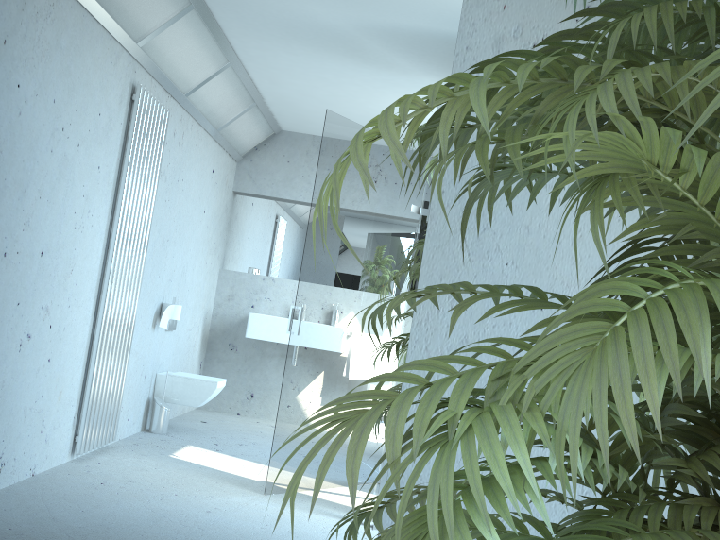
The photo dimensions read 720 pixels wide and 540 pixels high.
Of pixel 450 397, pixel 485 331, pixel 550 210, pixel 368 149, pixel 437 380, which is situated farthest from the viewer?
pixel 485 331

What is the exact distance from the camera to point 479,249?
6.33 feet

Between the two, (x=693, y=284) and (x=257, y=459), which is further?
(x=257, y=459)

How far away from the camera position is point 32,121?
2015 millimetres

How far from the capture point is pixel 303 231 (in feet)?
6.46

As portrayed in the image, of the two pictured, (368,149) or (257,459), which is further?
(257,459)

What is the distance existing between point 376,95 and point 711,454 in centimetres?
134

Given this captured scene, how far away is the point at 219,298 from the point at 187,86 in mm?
507

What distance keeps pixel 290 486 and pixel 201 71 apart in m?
1.50

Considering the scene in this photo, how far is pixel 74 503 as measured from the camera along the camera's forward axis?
76.8 inches

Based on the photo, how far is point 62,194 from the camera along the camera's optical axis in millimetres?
2001

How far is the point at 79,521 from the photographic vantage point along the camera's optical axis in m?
1.95

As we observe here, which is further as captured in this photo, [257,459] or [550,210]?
[257,459]

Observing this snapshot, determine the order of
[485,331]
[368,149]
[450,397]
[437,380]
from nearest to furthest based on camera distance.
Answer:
[450,397] < [437,380] < [368,149] < [485,331]

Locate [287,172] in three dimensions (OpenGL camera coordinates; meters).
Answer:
(-0.17, 0.23, -1.98)

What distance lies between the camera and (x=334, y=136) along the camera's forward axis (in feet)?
6.50

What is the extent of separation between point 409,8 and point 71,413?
1238 millimetres

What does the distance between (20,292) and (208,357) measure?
470mm

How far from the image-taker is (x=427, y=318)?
193 centimetres

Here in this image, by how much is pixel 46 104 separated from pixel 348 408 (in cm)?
155

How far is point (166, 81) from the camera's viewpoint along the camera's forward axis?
6.59ft

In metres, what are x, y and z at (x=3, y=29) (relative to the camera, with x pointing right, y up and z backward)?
(-0.84, 0.57, -2.03)

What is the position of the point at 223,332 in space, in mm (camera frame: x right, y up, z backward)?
(-318, -147, -1961)
